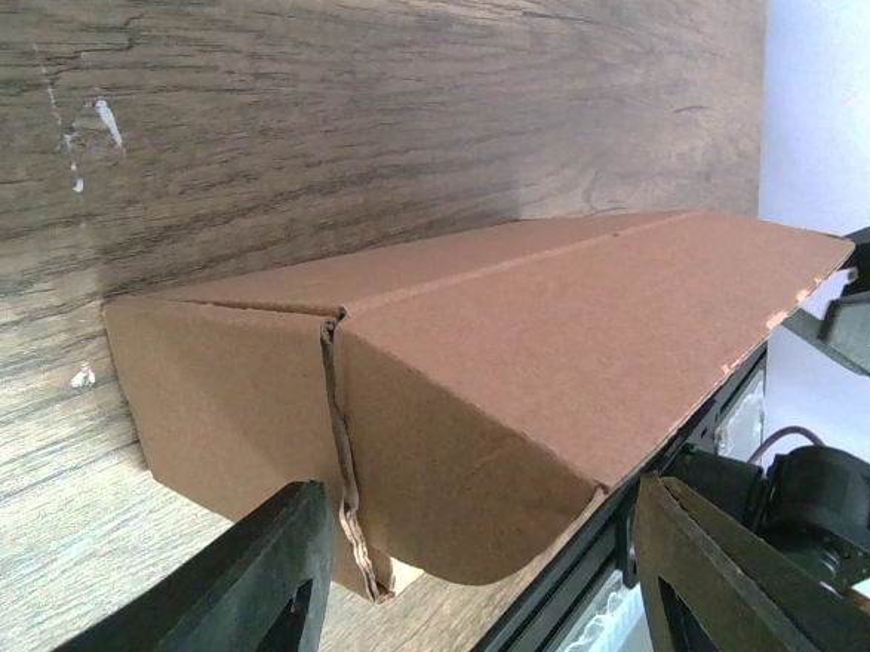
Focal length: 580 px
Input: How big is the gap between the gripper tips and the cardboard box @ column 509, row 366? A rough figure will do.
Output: 1in
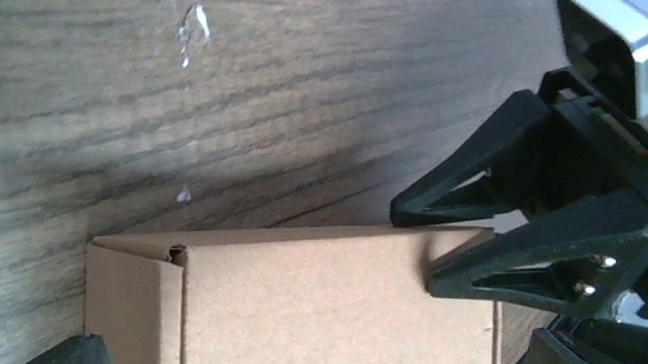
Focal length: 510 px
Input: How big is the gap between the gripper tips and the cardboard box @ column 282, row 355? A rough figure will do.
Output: 2in
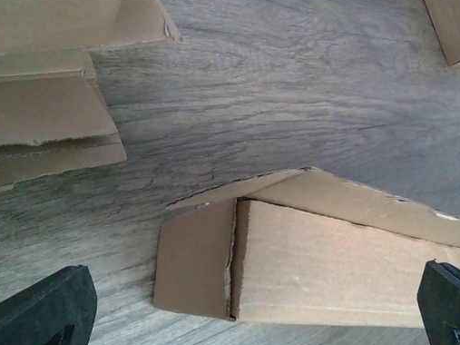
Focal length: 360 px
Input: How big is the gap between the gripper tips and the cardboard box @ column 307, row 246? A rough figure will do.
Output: 3in
